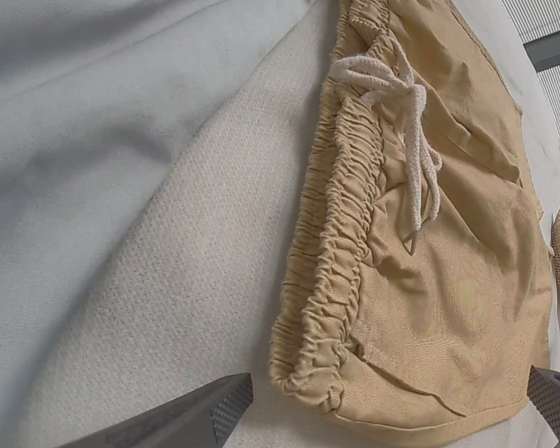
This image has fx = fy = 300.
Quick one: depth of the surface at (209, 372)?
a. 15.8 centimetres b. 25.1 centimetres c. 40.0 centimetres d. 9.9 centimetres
d
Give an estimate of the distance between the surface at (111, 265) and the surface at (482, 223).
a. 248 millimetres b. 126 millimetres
a
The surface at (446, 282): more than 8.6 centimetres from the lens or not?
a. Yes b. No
a
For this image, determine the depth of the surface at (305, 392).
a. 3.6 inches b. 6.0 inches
a
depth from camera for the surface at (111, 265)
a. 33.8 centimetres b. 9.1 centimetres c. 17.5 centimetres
b
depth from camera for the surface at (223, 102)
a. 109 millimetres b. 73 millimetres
a
